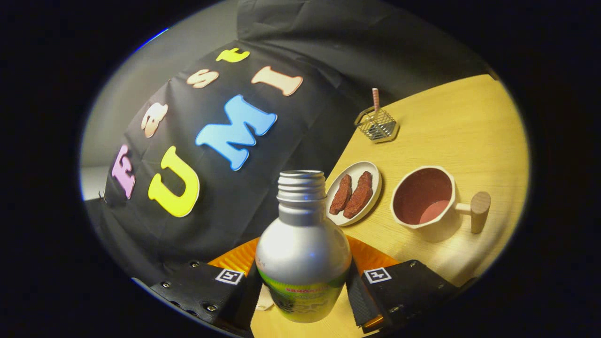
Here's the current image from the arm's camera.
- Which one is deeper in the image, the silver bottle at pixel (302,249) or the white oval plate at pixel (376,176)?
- The white oval plate.
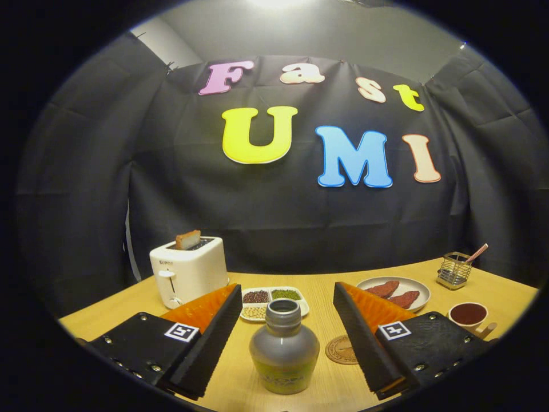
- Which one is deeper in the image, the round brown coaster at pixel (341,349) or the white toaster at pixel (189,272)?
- The white toaster.
